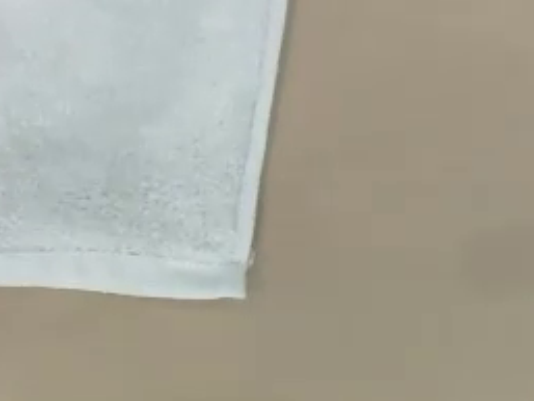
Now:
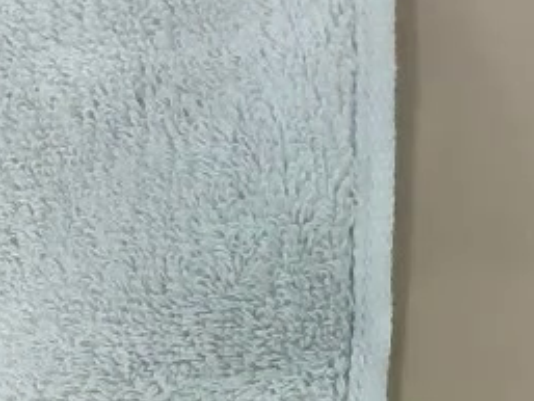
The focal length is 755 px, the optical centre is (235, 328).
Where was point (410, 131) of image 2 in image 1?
[289, 70]
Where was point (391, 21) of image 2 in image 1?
[289, 26]
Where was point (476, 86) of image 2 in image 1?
[319, 56]
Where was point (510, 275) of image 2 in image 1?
[323, 134]
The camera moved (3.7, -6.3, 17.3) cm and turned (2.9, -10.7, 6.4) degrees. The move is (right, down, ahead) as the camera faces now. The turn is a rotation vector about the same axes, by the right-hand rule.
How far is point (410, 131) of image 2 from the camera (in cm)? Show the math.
Same point in image 1: (289, 70)
Lens distortion: too large to triangulate
Depth by eye ≈ 11.8 cm
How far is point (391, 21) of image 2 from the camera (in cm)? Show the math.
Same point in image 1: (289, 26)
Lens distortion: too large to triangulate
Depth by eye ≈ 11.3 cm
